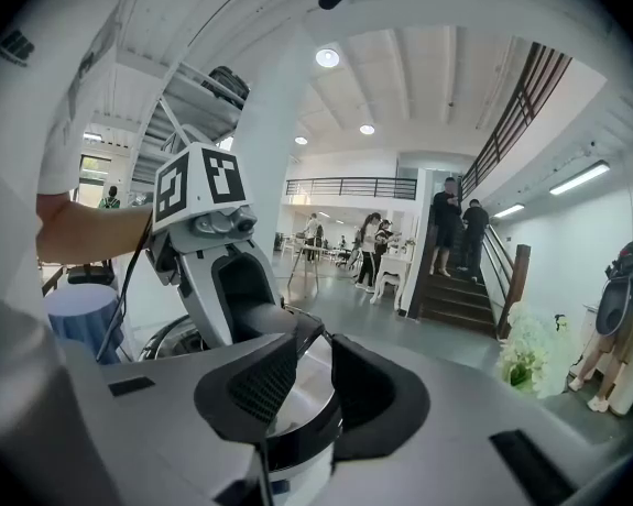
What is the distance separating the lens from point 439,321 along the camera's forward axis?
1967 millimetres

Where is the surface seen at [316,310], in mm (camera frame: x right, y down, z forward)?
(1, 746, 2081)

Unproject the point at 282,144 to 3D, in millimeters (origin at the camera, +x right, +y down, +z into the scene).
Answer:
(-187, -599, 814)

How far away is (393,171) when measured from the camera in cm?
581.5

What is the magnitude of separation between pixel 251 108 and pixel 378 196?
624.4 cm

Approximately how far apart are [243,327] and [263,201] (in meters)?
0.79

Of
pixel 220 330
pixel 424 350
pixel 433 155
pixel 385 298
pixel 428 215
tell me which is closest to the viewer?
pixel 220 330

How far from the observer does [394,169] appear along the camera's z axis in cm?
577.8

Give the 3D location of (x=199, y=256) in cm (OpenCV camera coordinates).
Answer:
(-10.1, 0.3, 12.7)

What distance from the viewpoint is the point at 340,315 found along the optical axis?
6.682 feet

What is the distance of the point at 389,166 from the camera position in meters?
5.86

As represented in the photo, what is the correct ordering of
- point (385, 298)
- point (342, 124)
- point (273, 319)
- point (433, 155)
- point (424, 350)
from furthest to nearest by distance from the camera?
point (342, 124)
point (433, 155)
point (385, 298)
point (424, 350)
point (273, 319)

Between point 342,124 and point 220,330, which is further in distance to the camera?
point 342,124

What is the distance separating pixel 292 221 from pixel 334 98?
5128 mm

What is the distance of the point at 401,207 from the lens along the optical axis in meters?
5.66

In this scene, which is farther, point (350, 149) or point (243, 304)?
point (350, 149)

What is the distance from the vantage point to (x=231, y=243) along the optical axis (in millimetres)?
166

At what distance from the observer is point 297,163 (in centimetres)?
724.7

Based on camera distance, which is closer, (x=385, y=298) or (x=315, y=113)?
(x=385, y=298)

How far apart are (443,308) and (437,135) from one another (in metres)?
6.46

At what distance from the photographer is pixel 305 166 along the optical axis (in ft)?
23.38

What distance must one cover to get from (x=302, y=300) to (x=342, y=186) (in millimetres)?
5693

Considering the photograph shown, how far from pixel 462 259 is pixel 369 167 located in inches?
197.19
